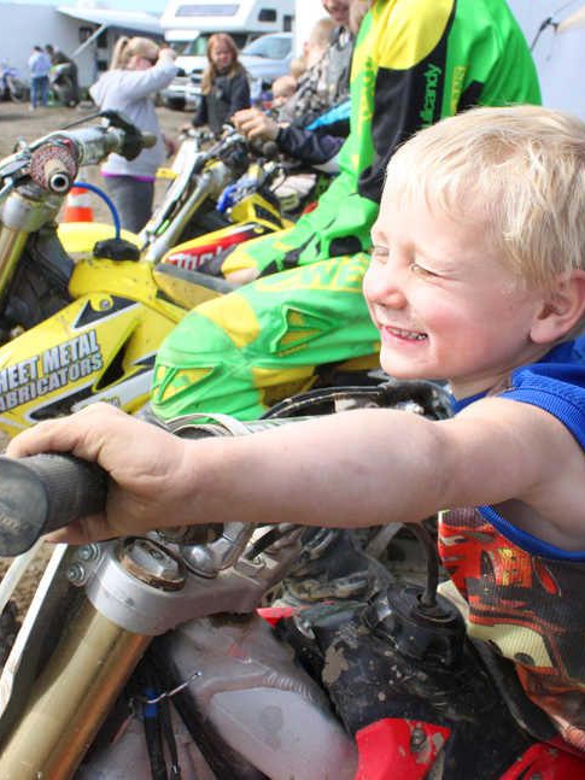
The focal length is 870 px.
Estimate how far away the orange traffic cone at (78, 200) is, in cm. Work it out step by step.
Endpoints: (82, 172), (82, 222)
Actual span ≈ 34.5 cm
Apparent span = 222 − 172 = 50 px
Depth = focal length × actual span / apparent span = 870 × 34.5 / 50 = 600.3 cm
